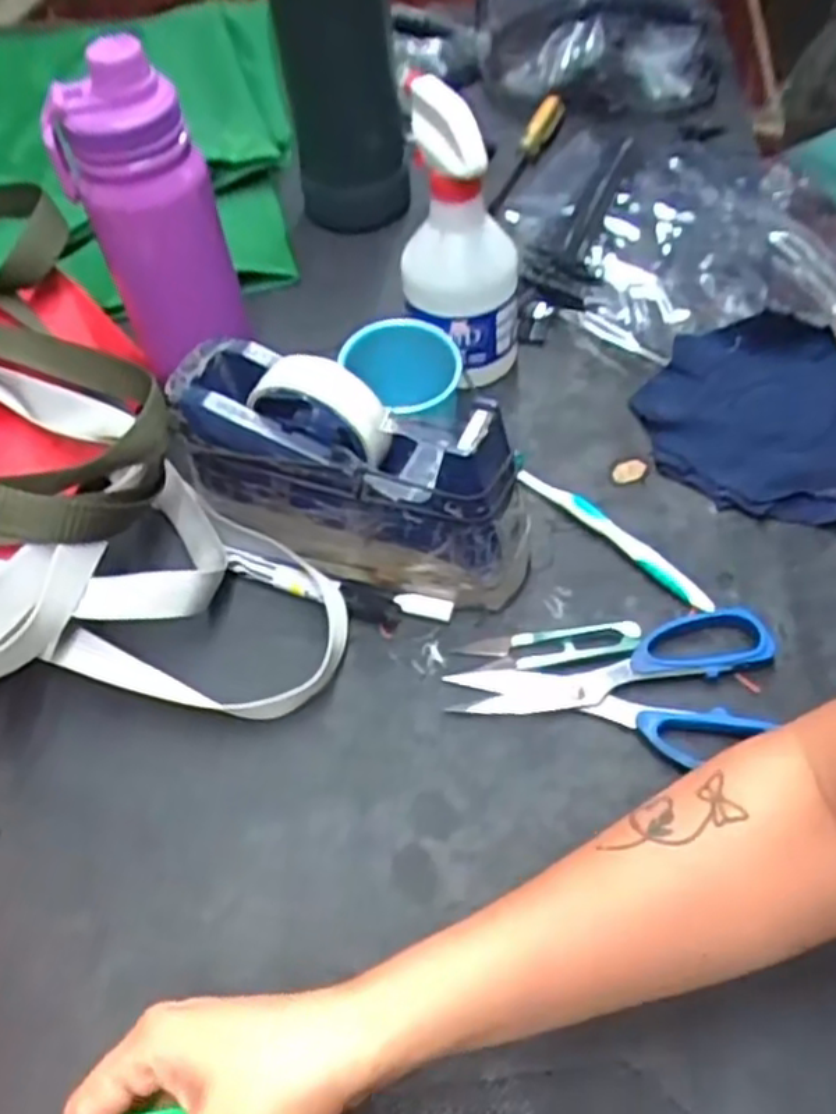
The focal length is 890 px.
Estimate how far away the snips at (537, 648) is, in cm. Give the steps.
Edge pixels: (457, 654), (641, 633)
True span ≈ 10.3 cm
Span in pixels = √((641 − 457)² + (654 − 633)²) = 185 px
Depth = focal length × true span / span in pixels = 890 × 10.3 / 185 = 49.6 cm
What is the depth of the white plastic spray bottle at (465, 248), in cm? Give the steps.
Edge pixels: (463, 99), (463, 379)
True span ≈ 18.3 cm
Span in pixels = 379 − 99 = 280 px
Depth = focal length × true span / span in pixels = 890 × 18.3 / 280 = 58.2 cm
